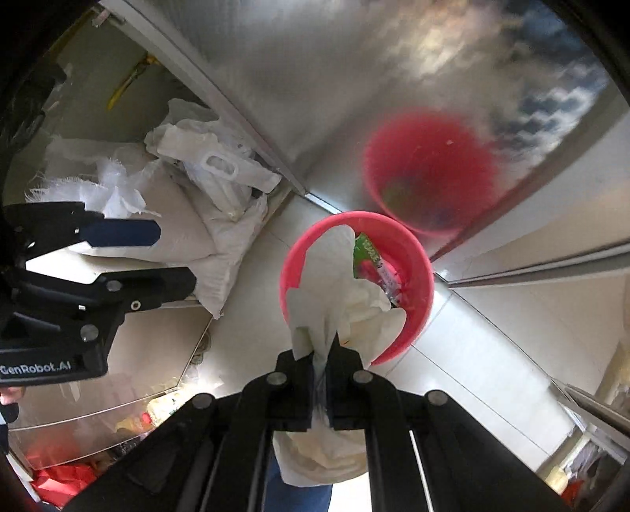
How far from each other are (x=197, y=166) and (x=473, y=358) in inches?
28.57

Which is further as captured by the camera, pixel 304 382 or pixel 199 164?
pixel 199 164

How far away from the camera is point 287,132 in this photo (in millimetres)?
249

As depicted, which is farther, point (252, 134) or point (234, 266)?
point (234, 266)

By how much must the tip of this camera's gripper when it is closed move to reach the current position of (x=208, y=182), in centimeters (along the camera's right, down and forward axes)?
(-19.2, -18.5, 24.1)

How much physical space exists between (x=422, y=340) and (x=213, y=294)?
1.603 ft

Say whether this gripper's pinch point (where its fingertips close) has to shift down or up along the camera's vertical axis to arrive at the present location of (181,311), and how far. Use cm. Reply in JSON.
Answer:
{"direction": "down", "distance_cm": 5.2}

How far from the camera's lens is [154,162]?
0.948 ft

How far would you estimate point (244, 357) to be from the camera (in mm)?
610

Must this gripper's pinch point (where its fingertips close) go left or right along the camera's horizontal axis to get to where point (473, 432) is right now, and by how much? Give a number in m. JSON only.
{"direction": "right", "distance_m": 0.045}

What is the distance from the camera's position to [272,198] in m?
0.466

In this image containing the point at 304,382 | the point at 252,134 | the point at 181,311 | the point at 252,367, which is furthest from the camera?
the point at 252,367

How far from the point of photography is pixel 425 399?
65mm

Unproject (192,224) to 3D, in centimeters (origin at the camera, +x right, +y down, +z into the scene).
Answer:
(-22.3, -7.6, 38.1)

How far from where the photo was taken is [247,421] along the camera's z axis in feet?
0.186

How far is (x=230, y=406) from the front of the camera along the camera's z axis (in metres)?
0.069

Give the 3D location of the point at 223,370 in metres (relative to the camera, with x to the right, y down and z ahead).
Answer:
(-0.279, 0.308, 0.628)

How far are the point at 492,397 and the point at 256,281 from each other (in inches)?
28.08

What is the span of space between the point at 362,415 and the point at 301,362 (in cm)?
3.5

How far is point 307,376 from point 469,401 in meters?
0.630

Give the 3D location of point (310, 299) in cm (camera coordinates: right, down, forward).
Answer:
(-0.3, 1.5, 10.9)

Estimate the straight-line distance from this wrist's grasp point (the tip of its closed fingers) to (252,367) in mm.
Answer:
560

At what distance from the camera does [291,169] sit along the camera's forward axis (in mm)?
387

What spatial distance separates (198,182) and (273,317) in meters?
0.369

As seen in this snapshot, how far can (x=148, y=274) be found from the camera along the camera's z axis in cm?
11.2

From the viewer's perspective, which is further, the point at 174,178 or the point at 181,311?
the point at 181,311

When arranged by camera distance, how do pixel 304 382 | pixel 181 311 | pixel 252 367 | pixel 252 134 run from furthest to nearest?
1. pixel 252 367
2. pixel 181 311
3. pixel 252 134
4. pixel 304 382
